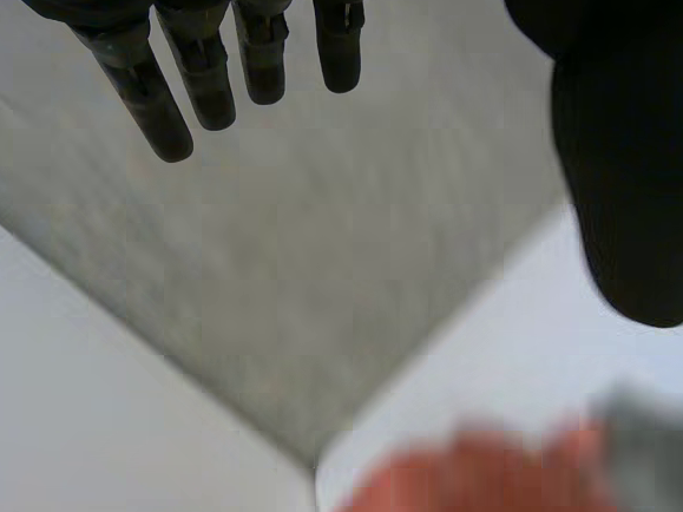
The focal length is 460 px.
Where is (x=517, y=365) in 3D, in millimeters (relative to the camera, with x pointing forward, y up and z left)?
(457, -110, -177)

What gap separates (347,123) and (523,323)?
12.45 inches

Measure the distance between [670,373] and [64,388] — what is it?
0.497 meters

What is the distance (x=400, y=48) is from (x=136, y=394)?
0.502 meters

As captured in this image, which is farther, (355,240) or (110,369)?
(355,240)

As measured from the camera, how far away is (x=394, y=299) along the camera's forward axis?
0.618m

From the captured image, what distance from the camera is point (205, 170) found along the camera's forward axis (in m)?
0.563

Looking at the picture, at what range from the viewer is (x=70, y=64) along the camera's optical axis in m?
0.527

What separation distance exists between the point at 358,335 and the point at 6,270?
0.404 meters

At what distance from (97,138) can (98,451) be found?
34.5cm

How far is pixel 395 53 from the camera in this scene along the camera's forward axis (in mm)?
573

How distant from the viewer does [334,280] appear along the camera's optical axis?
603 millimetres

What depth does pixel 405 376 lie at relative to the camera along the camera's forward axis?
0.621 metres

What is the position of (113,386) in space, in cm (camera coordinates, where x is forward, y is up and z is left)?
(47.1, -13.3, 23.1)

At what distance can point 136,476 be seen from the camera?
400mm

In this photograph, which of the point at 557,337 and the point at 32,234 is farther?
the point at 32,234

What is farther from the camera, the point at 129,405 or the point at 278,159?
the point at 278,159

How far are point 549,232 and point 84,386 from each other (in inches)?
22.48

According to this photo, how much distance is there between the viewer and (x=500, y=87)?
0.598m

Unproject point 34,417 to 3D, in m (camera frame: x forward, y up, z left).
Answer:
(0.371, -0.129, 0.245)

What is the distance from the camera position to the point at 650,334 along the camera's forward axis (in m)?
0.359
